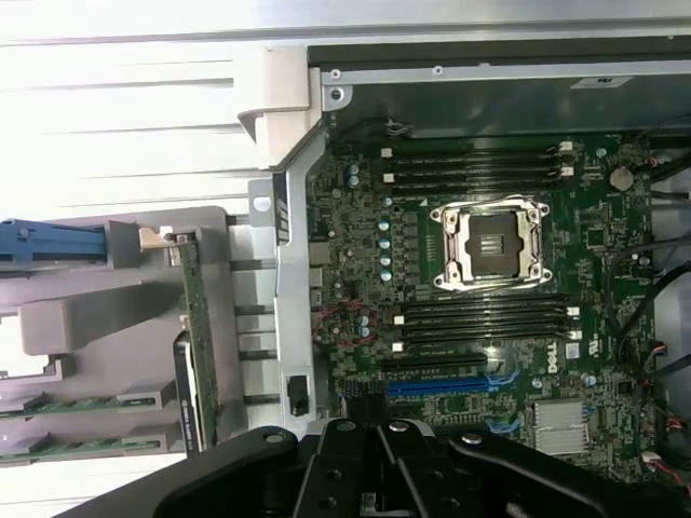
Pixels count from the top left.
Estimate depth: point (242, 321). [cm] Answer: 37.5
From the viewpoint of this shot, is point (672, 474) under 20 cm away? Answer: nope
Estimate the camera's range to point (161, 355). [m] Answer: 0.363
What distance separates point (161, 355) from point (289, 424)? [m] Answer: 0.203
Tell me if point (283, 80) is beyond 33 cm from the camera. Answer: nope
